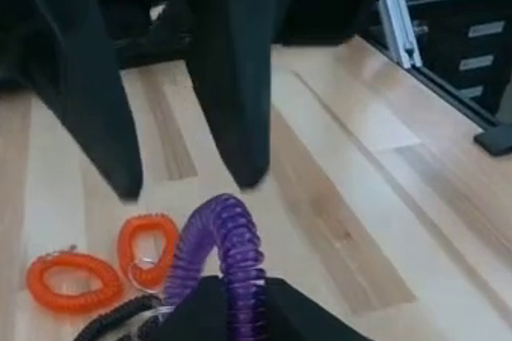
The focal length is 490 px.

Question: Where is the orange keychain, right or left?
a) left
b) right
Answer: a

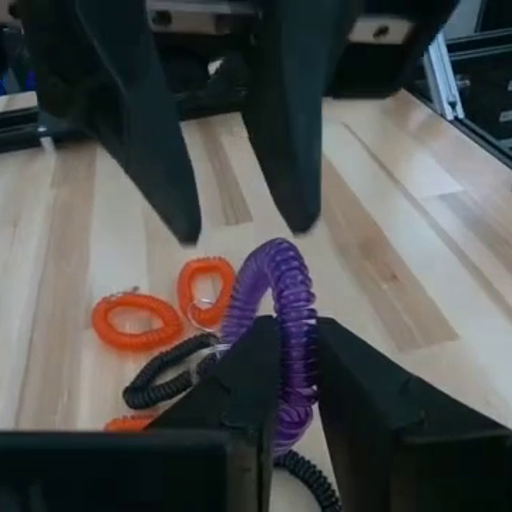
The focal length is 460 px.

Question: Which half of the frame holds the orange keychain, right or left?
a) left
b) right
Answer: a

